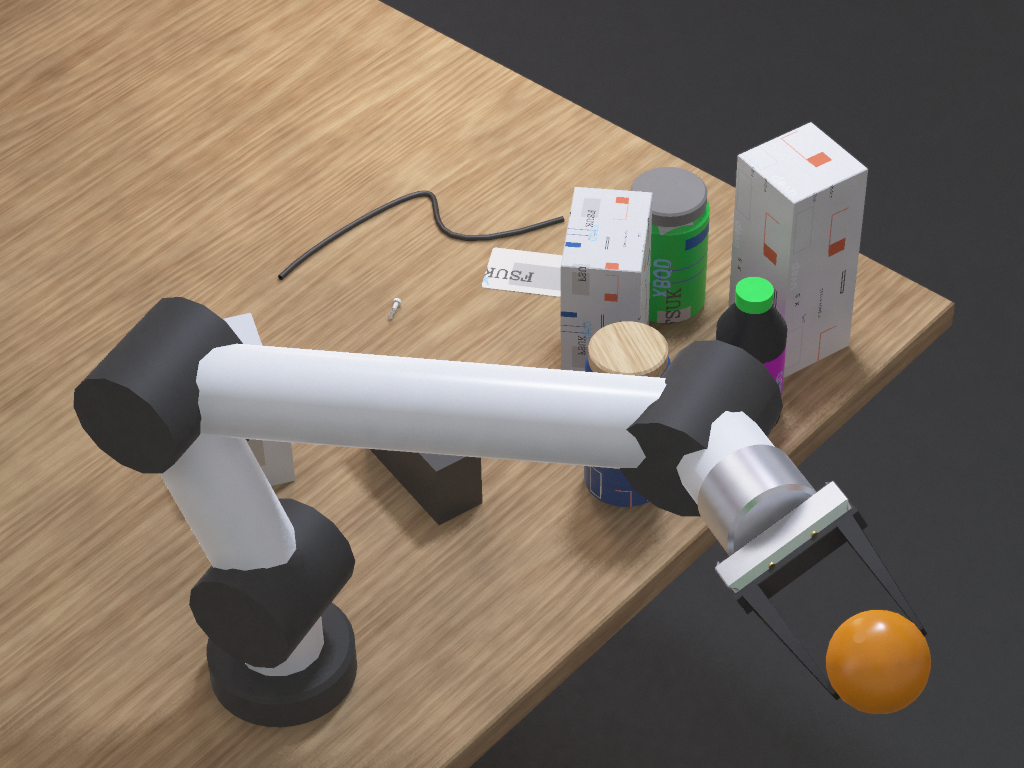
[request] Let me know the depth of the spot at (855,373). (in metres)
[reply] Looking through the camera, the spot at (855,373) is about 2.11 meters away.
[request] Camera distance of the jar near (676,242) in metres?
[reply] The jar near (676,242) sits 2.09 meters from the camera.
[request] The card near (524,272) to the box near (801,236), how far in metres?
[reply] The distance of the card near (524,272) from the box near (801,236) is about 0.30 meters.
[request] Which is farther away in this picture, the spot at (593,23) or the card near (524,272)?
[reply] Of the spot at (593,23) and the card near (524,272), the one sitting further away is the spot at (593,23).
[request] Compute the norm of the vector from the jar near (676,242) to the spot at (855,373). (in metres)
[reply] The distance of the jar near (676,242) from the spot at (855,373) is about 0.19 meters.
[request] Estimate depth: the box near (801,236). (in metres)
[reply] The estimated depth of the box near (801,236) from the camera is 2.00 meters.
